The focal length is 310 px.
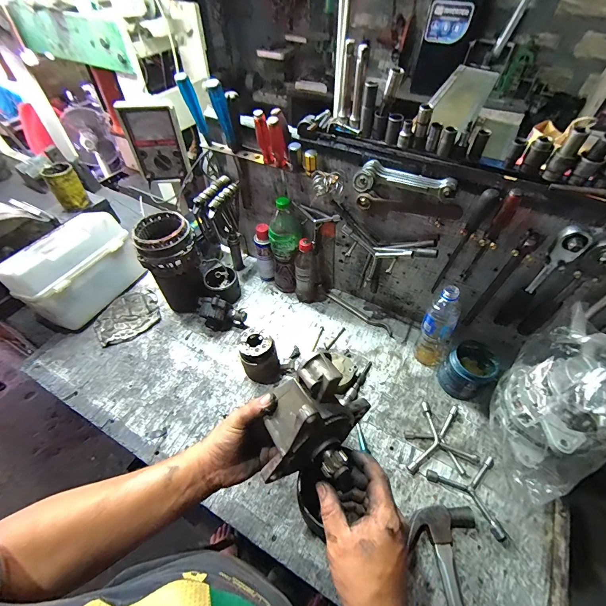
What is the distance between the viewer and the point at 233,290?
2.734ft

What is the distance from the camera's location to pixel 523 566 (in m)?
0.51

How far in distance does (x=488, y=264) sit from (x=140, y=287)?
0.87 meters

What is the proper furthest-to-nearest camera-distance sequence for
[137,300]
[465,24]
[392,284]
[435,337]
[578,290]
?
[465,24], [137,300], [392,284], [435,337], [578,290]

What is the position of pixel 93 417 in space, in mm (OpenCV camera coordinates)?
(-441, 241, 660)

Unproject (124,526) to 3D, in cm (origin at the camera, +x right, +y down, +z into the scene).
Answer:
(-20.6, 25.8, 36.1)

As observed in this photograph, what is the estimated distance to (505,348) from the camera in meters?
0.68

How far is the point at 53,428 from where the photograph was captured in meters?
1.43

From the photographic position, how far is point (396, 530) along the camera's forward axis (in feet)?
1.04

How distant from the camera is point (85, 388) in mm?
701

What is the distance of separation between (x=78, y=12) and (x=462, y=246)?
131.9 centimetres

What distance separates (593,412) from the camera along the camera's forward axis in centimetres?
45.8

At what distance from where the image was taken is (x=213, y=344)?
777 mm

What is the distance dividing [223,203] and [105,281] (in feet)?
1.26

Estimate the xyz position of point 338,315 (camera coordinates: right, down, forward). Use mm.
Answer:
(94, 33, 827)

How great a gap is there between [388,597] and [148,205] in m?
0.92

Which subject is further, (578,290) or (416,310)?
(416,310)

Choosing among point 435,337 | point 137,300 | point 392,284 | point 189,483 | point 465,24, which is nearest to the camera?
point 189,483

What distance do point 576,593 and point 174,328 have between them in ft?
5.84

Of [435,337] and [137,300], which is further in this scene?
[137,300]

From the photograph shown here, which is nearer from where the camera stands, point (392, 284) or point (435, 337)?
point (435, 337)

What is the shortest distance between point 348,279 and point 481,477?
0.51m

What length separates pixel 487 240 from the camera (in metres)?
0.54
